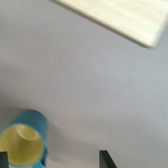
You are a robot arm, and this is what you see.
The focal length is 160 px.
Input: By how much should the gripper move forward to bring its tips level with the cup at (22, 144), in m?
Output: about 0.16 meters
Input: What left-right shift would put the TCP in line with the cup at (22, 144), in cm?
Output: left by 8 centimeters
